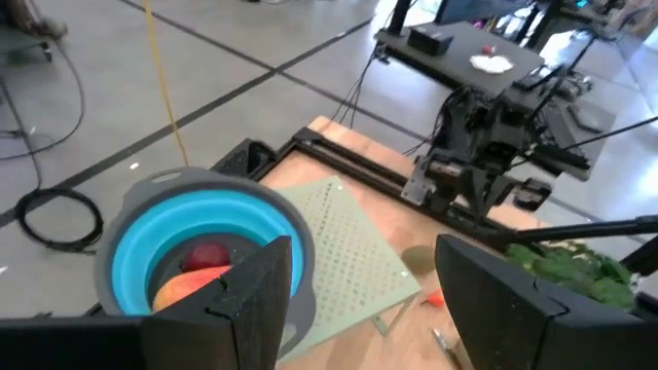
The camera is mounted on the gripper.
* **pixel [427, 132] z distance from camera:** 2.73 m
* **pixel [207, 14] depth from viewpoint:** 3.48 m
* **est. distance pixel [230, 324] to pixel [501, 152]:** 0.52 m
* **pixel [501, 152] range from camera:** 0.50 m
* **camera-to-pixel [230, 324] distance:** 0.06 m
* **viewer distance to pixel [173, 37]:** 2.98 m
